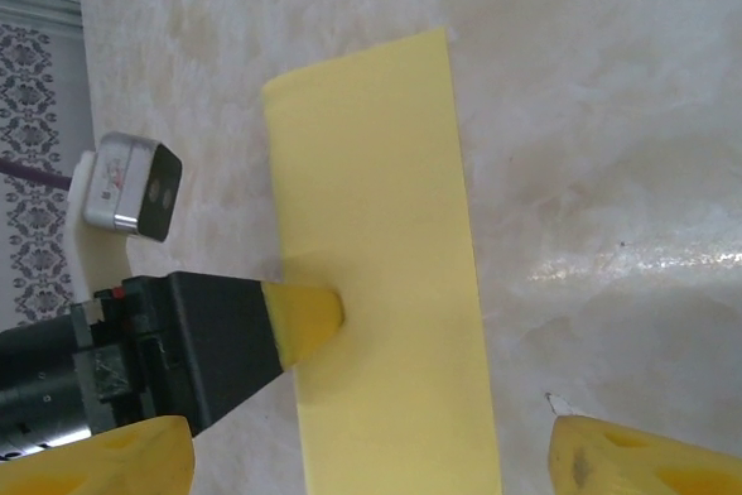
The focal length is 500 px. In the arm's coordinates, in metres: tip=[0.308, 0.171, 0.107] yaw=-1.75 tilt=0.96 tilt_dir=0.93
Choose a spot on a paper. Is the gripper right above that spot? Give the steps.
Paper: pixel (388, 198)
Where the gripper would land: (615, 352)
Offset right in the picture ~ -0.105 m
Offset up in the picture ~ 0.050 m
Picture right, in the arm's axes = (cos(yaw), sin(yaw)) = (cos(-1.75), sin(-1.75)) = (-0.178, -0.984)
Picture up, in the arm's axes = (-sin(yaw), cos(yaw)) = (0.984, -0.178)
Move = offset right * picture right + offset up * picture up = -0.105 * (-0.178, -0.984) + 0.050 * (0.984, -0.178) = (0.068, 0.094) m
Target = tip + move = (0.308, 0.171) + (0.068, 0.094) = (0.376, 0.265) m
Length of the move = sqrt(0.068**2 + 0.094**2) = 0.116 m
Lined up (within 0.02 m)? 0.116 >= 0.02, so no
